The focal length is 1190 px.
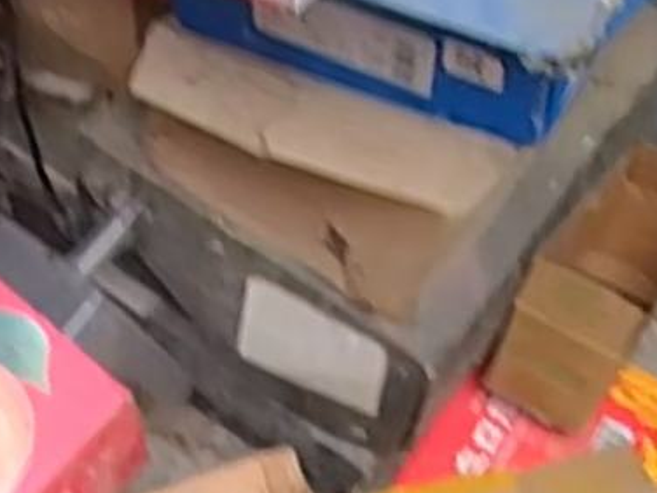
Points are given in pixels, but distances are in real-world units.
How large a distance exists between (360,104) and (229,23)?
0.083 m

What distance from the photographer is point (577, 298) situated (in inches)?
31.47

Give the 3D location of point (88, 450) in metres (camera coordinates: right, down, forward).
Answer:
(-0.130, 0.111, 0.634)

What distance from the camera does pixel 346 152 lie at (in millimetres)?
625

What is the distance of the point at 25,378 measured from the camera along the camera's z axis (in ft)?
2.113

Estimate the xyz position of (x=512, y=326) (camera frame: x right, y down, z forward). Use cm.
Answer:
(12.9, 5.6, 84.2)

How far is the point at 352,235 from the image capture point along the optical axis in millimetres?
682

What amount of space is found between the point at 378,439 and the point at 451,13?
0.338 meters

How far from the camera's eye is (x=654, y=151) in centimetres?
97.0

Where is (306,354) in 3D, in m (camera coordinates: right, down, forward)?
(-0.014, 0.067, 0.737)

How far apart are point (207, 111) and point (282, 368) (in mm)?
189

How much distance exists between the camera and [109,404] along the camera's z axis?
63.9 cm

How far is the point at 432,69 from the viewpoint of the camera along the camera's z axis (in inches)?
23.00

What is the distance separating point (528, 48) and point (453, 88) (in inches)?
3.55

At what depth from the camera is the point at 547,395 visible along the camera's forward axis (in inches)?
33.28

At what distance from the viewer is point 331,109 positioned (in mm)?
628
